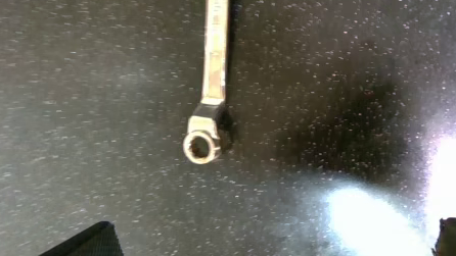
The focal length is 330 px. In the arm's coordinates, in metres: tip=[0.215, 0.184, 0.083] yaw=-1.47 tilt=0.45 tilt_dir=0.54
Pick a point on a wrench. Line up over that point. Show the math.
Wrench: pixel (217, 28)
Going straight down, the gripper lands at: (309, 181)
Error right in the picture ~ -0.046 m
Error up in the picture ~ 0.078 m
Picture right, in the arm's axes = (cos(yaw), sin(yaw)) = (cos(-1.47), sin(-1.47)) = (0.101, -0.995)
Picture up, in the arm's axes = (-sin(yaw), cos(yaw)) = (0.995, 0.101)
Move = error right * picture right + error up * picture up = -0.046 * (0.101, -0.995) + 0.078 * (0.995, 0.101) = (0.073, 0.054) m
Goal = tip + move = (0.215, 0.184) + (0.073, 0.054) = (0.288, 0.238) m
Distance to move = sqrt(0.073**2 + 0.054**2) = 0.091 m
Lined up before moving (within 0.02 m)? 0.091 >= 0.02, so no
